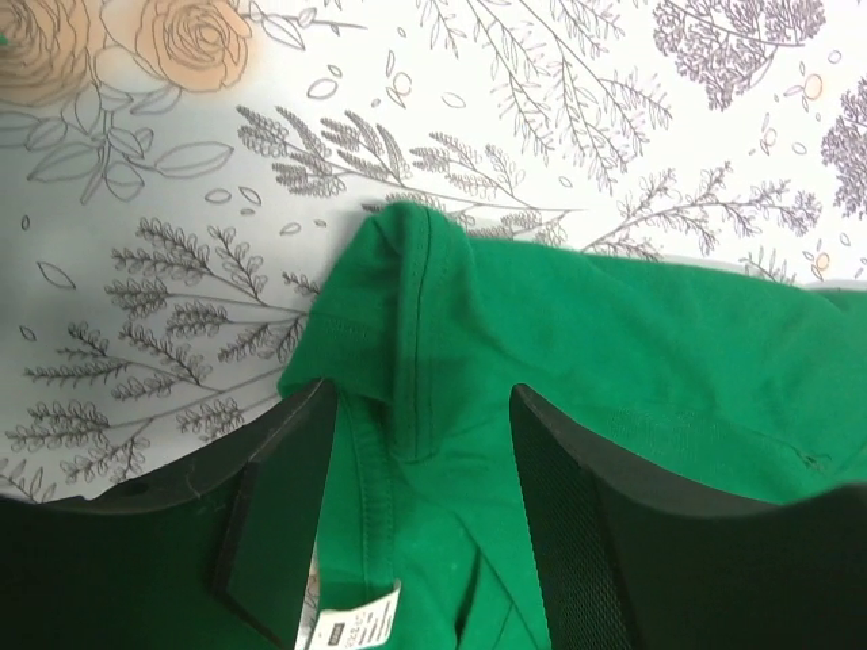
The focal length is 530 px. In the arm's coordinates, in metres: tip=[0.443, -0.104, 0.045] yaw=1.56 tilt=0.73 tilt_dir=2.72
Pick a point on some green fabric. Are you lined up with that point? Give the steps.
Green fabric: pixel (724, 375)
Where the gripper would land, going straight down: (407, 383)
Offset right in the picture ≈ 0.127 m
Offset up in the picture ≈ -0.011 m
Picture right, in the arm's axes = (cos(yaw), sin(yaw)) = (cos(1.56), sin(1.56)) = (0.011, 1.000)
Picture up, in the arm's axes = (-sin(yaw), cos(yaw)) = (-1.000, 0.011)
Move = offset right * picture right + offset up * picture up = 0.127 * (0.011, 1.000) + (-0.011) * (-1.000, 0.011) = (0.012, 0.127) m
Target = tip + move = (0.443, -0.104) + (0.012, 0.127) = (0.455, 0.023) m
Distance to move = sqrt(0.012^2 + 0.127^2) = 0.128 m
Lined up (within 0.02 m)? 0.128 >= 0.02, so no
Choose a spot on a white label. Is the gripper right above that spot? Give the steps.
White label: pixel (359, 629)
Where the gripper would land, going straight down: (407, 383)
Offset right in the picture ≈ -0.015 m
Offset up in the picture ≈ -0.089 m
Picture right, in the arm's axes = (cos(yaw), sin(yaw)) = (cos(1.56), sin(1.56)) = (0.011, 1.000)
Picture up, in the arm's axes = (-sin(yaw), cos(yaw)) = (-1.000, 0.011)
Move = offset right * picture right + offset up * picture up = -0.015 * (0.011, 1.000) + (-0.089) * (-1.000, 0.011) = (0.089, -0.016) m
Target = tip + move = (0.443, -0.104) + (0.089, -0.016) = (0.532, -0.120) m
Distance to move = sqrt(0.089^2 + (-0.016)^2) = 0.090 m
Lined up (within 0.02 m)? 0.090 >= 0.02, so no
